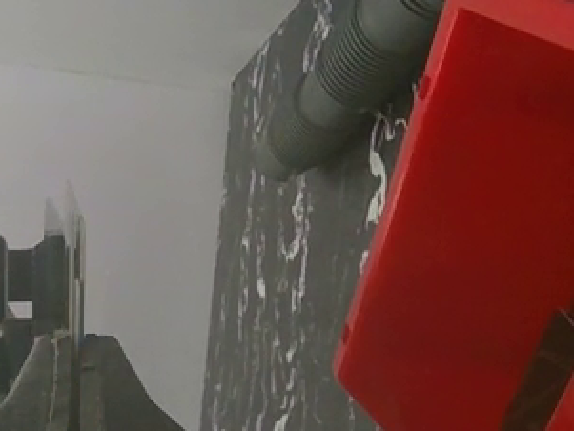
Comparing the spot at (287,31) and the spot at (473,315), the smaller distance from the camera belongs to the spot at (473,315).
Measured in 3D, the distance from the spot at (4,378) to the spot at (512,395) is 17.7 centimetres.
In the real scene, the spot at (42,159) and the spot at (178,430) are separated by 82.5 centimetres, point to point.
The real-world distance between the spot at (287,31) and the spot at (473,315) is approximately 46.9 centimetres.
